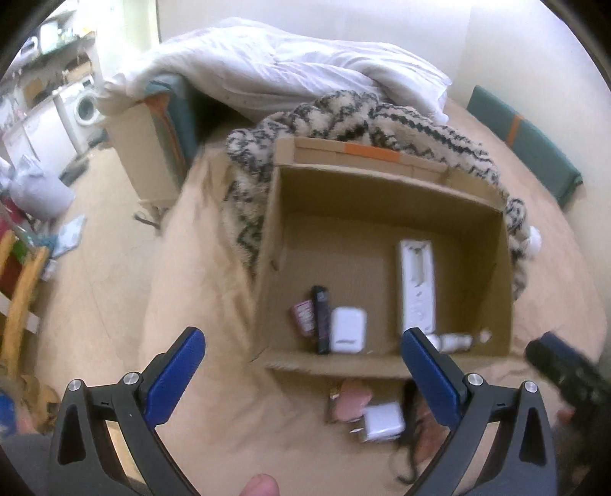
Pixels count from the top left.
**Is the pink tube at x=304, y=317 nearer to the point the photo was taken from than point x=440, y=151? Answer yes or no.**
Yes.

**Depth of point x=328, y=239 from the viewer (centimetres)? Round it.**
Around 31 cm.

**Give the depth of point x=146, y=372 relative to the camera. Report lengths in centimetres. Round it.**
Around 7 cm.

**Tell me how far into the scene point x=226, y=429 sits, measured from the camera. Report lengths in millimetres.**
Around 203 mm.

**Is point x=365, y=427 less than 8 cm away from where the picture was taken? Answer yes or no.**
No.

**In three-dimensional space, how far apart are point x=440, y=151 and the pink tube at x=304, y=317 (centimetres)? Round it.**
Around 42 cm.

